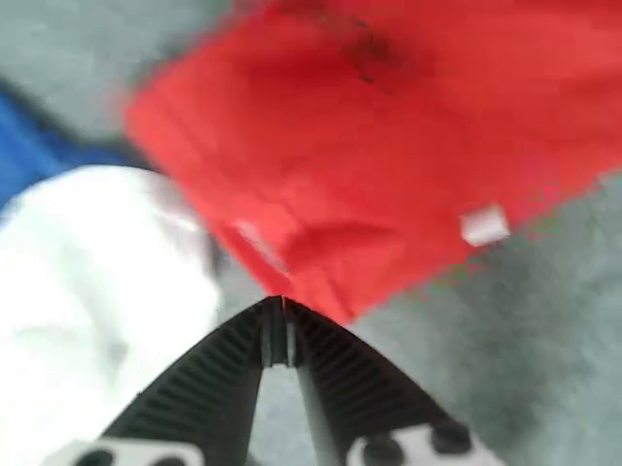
Depth reading at the surface at [103, 262]? (Unit: inches) Leave out the unit.
7
Depth reading at the small white tag near [483, 226]? (Unit: inches) Leave out the unit.
7
Depth reading at the surface at [245, 330]? (Unit: inches) Leave out the unit.
5
